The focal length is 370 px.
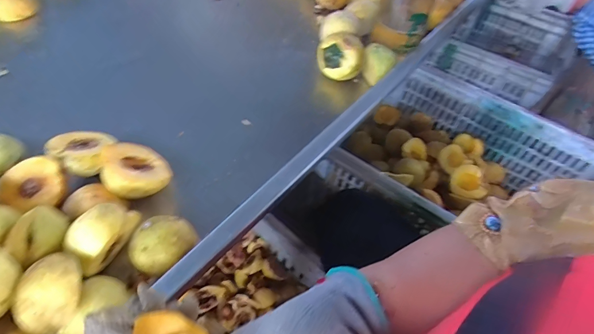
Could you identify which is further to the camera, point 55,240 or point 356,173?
point 356,173

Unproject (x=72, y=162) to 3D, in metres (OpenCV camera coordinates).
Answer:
(-0.249, -0.005, 0.408)

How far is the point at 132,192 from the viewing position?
0.406 m

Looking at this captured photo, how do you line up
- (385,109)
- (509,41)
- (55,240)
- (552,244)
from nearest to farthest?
(552,244) < (55,240) < (385,109) < (509,41)

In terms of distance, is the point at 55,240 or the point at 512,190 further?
the point at 512,190

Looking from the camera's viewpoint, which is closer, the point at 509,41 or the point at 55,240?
the point at 55,240

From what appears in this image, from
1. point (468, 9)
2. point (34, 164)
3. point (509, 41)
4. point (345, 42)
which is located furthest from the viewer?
point (509, 41)

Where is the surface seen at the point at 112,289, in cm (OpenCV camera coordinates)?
(-17.4, 11.6, 34.9)

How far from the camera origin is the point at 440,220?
60.7cm

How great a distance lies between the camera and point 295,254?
55.1 centimetres

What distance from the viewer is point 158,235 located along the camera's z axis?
1.228 ft

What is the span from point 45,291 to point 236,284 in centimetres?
31.1

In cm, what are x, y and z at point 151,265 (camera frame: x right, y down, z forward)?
(-14.5, 9.8, 37.0)

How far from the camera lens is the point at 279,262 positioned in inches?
23.22

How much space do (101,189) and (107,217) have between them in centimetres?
7.6

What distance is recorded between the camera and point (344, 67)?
1.821ft

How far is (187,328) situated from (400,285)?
0.153 metres

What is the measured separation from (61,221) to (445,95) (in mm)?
771

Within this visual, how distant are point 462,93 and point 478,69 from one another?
14.5cm

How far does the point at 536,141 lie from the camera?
0.789m

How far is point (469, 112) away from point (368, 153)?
244 millimetres

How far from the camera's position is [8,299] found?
29.6cm

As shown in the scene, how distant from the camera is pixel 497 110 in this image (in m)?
0.787
